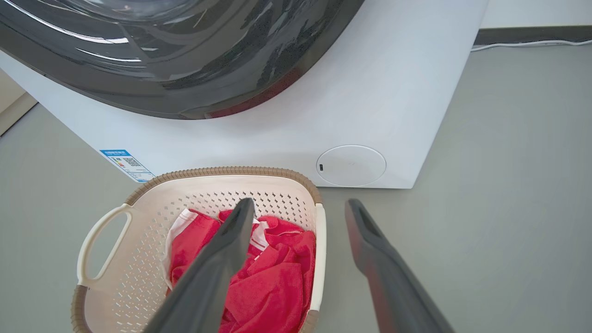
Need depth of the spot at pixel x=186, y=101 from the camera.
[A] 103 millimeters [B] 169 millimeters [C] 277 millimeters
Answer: [C] 277 millimeters
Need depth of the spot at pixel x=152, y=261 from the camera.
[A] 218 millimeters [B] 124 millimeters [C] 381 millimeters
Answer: [C] 381 millimeters
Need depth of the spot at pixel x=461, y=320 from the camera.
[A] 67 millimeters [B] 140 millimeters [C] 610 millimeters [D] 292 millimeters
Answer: [D] 292 millimeters
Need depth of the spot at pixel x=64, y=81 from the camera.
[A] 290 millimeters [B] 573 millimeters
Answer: [A] 290 millimeters
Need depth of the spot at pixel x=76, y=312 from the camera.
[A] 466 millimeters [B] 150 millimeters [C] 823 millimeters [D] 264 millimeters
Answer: [D] 264 millimeters
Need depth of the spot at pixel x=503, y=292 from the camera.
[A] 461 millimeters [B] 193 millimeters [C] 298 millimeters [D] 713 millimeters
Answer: [C] 298 millimeters
